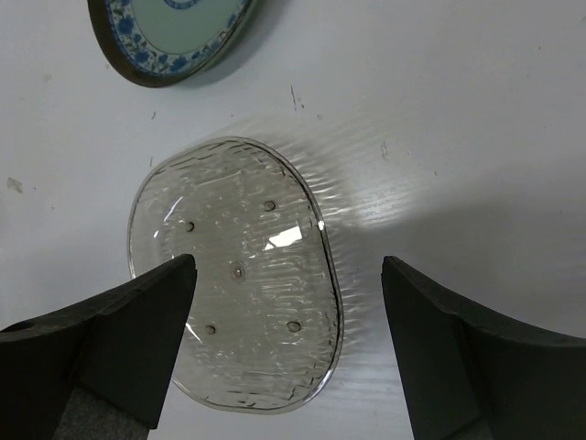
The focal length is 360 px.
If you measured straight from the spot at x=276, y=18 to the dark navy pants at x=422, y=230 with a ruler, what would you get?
I can't spot any dark navy pants.

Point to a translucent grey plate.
x=236, y=275

